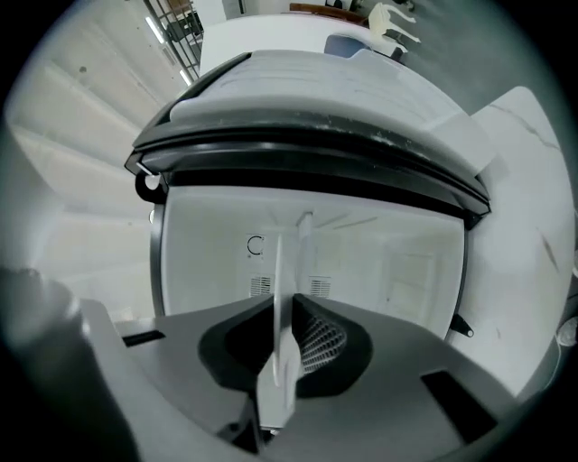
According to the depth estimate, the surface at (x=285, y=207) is 0.15m from the camera.
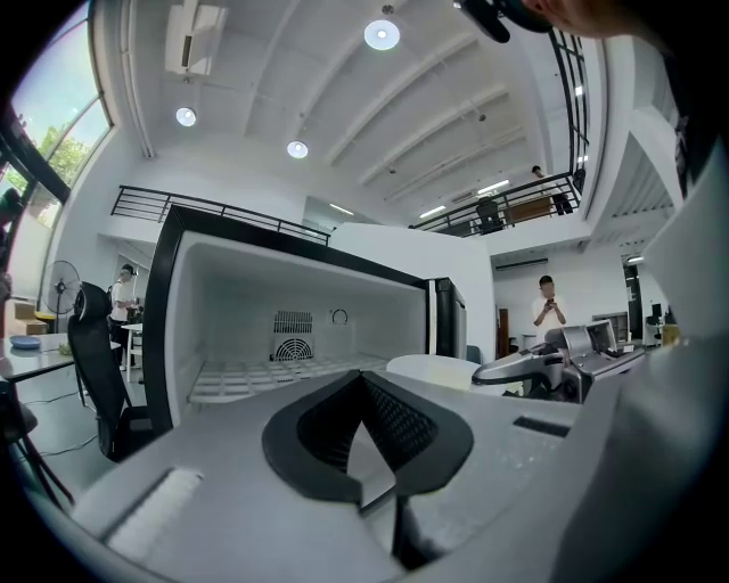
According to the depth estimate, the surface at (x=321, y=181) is 4.63m from the camera.
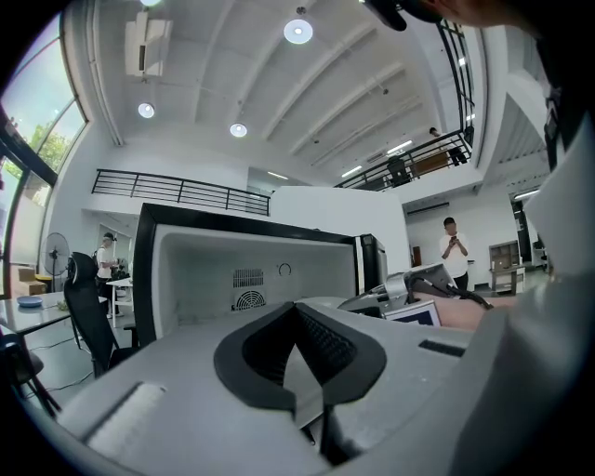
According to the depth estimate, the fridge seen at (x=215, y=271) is 0.31m from the camera.
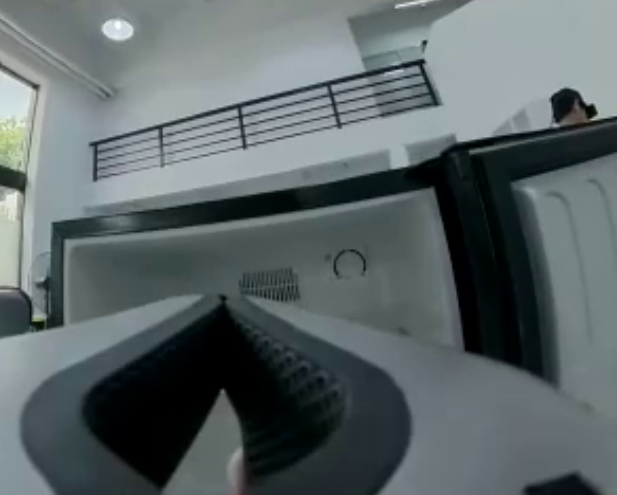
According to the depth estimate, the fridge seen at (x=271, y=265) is 0.50m from the camera.
